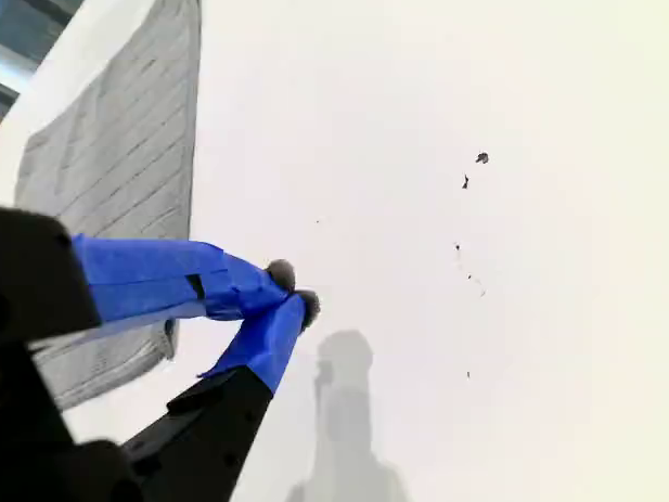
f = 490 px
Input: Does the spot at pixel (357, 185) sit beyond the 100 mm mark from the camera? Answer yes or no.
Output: yes
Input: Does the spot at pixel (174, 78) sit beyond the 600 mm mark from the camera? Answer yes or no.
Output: no
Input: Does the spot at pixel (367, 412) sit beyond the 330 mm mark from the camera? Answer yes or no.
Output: no
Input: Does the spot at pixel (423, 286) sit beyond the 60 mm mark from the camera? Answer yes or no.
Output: yes
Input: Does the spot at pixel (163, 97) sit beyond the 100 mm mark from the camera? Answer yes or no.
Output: yes
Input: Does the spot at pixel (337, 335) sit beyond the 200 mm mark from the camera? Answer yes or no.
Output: no
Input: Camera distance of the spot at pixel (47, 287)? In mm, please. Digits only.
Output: 66
